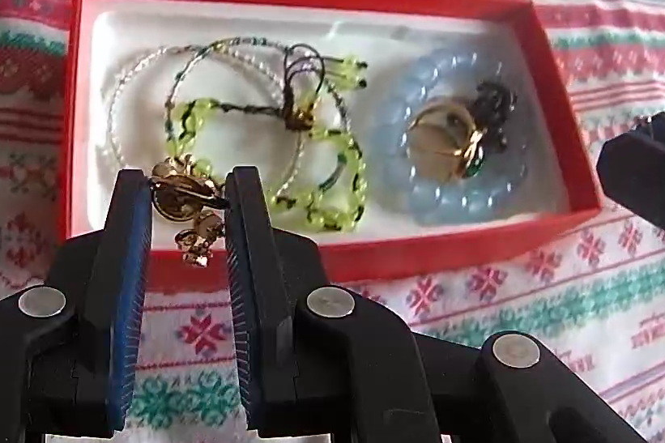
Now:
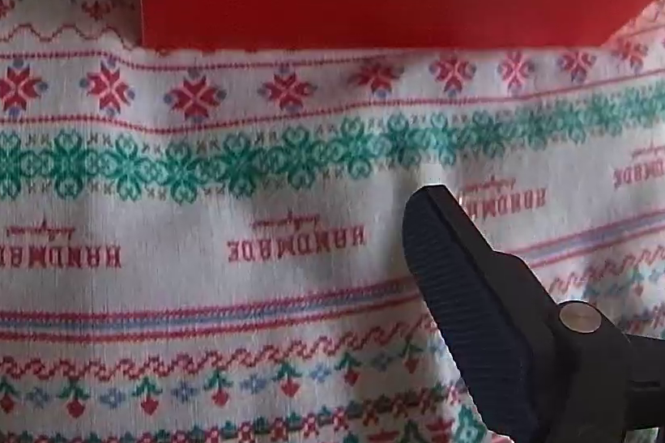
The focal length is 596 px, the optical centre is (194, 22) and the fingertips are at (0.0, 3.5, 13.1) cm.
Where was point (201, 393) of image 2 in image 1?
out of view
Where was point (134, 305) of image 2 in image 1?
out of view
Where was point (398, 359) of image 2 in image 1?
out of view
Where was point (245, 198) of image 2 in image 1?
[163, 430]
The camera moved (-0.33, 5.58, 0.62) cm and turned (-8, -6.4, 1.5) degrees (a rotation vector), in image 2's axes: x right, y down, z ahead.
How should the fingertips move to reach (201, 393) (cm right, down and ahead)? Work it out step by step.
Same point in image 1: out of view, so can't triangulate
Depth ~ 13.6 cm
Right of the camera ~ 0.2 cm
Down from the camera ~ 9.8 cm
Offset = (right, down, depth) - fingertips = (0.2, 9.8, 13.6) - (0.0, 3.5, 13.1) = (0.2, 6.3, 0.5) cm
Would the fingertips close on that exact spot? no
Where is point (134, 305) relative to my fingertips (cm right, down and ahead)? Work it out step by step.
Same point in image 1: out of view, so can't triangulate
Depth ~ 14.6 cm
Right of the camera ~ -1.6 cm
Down from the camera ~ 7.6 cm
Offset = (right, down, depth) - fingertips = (-1.6, 7.6, 14.6) - (0.0, 3.5, 13.1) = (-1.6, 4.1, 1.5) cm
Would the fingertips close on that exact spot? no
